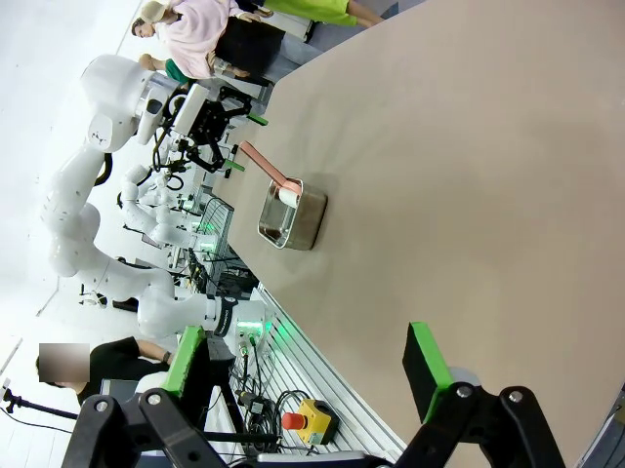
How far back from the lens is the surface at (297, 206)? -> 0.579m from the camera.
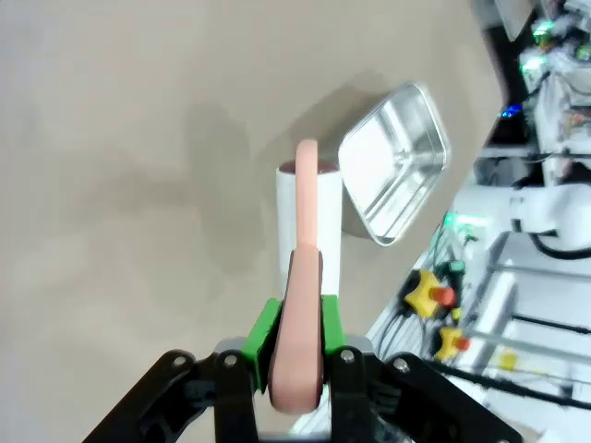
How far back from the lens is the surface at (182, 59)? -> 0.252m from the camera.
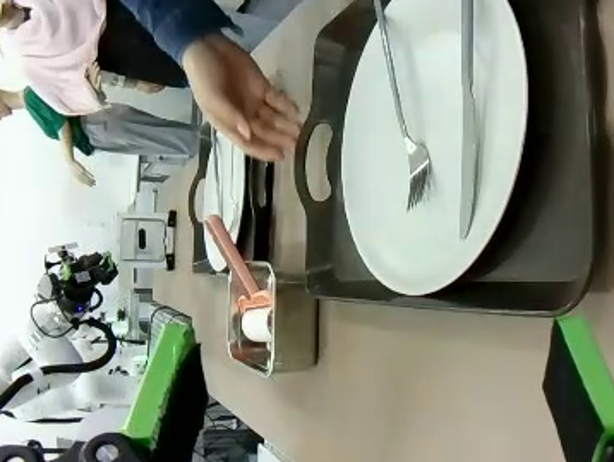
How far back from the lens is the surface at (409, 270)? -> 0.481m from the camera.
